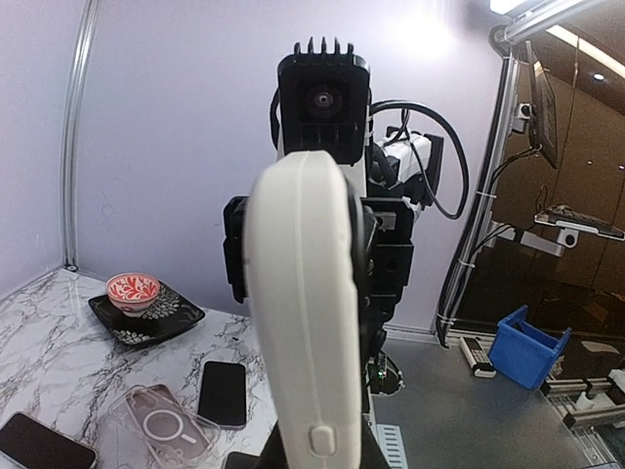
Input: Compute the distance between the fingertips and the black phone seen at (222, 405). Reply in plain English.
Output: It measures 16.2 inches.
